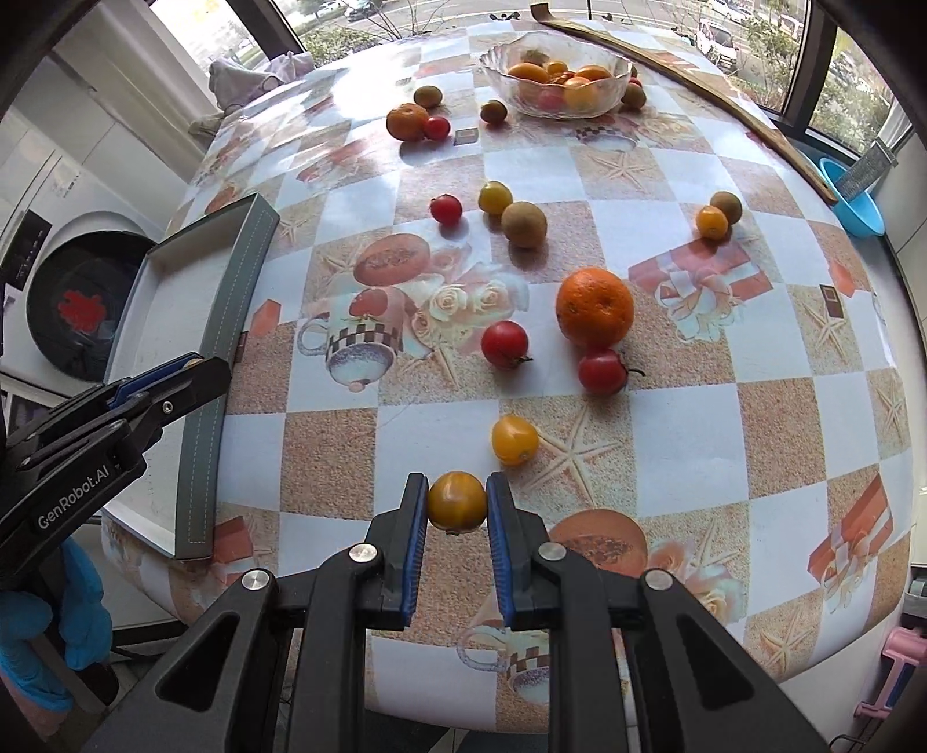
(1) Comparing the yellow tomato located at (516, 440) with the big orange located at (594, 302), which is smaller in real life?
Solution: The yellow tomato
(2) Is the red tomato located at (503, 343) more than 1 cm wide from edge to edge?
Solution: Yep
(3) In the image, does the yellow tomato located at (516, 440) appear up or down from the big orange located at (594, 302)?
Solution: Down
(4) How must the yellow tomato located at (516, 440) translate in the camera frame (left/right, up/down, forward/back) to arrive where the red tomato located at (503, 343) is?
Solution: Left by 0.4 cm, then up by 4.4 cm, then forward by 1.1 cm
